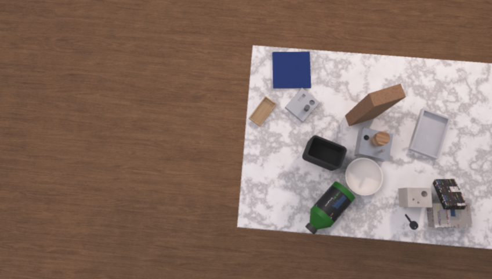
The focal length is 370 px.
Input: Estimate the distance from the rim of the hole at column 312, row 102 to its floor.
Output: 1.1 cm
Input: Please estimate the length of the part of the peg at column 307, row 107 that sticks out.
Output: 2.1 cm
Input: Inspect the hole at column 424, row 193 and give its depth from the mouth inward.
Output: 1.5 cm
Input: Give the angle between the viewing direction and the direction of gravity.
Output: 10°
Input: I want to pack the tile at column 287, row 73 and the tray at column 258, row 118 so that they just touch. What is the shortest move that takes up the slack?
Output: 3.3 cm
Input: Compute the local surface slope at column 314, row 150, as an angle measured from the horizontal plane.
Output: 0°
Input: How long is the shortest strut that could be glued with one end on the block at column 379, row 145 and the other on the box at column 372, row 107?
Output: 1.9 cm
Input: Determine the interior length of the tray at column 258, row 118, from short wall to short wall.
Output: 7.2 cm
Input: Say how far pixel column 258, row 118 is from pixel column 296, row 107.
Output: 11.1 cm
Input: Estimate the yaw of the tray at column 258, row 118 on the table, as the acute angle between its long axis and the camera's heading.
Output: 39°
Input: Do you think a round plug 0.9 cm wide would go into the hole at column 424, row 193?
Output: Yes
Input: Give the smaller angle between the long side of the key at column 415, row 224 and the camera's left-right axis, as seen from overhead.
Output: 56°
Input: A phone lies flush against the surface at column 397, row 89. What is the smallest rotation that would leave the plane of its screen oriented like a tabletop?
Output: 0°
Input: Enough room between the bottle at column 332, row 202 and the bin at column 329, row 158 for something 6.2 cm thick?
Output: No
